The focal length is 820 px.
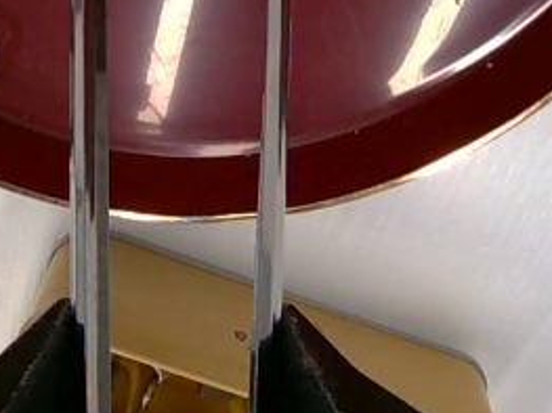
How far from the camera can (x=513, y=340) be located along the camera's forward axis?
32.4 cm

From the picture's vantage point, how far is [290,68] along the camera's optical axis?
260 millimetres

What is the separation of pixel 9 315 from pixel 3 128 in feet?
0.30

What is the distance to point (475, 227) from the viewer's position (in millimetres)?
297

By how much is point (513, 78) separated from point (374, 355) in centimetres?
11.4

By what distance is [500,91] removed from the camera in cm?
24.9

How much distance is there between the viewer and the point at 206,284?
0.30 m

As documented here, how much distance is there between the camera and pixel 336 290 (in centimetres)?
31.2

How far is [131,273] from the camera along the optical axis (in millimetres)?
286

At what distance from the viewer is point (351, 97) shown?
26.5cm

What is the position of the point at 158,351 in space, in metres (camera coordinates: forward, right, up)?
(0.261, -0.038, -0.046)

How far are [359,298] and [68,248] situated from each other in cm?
11.0

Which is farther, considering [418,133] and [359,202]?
[359,202]

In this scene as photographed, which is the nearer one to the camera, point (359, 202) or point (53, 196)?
point (53, 196)

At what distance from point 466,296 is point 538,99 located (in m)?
0.10

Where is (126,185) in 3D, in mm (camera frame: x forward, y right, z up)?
(268, -49, 7)

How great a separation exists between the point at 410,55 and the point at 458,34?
15 mm

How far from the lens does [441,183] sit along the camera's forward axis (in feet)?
0.94

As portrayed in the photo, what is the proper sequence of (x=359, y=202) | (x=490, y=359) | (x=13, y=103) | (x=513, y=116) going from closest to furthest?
(x=513, y=116) < (x=13, y=103) < (x=359, y=202) < (x=490, y=359)

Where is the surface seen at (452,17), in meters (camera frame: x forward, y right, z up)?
(0.251, 0.052, 0.056)

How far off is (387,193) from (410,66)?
0.05 metres

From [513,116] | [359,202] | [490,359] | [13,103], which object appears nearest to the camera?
[513,116]
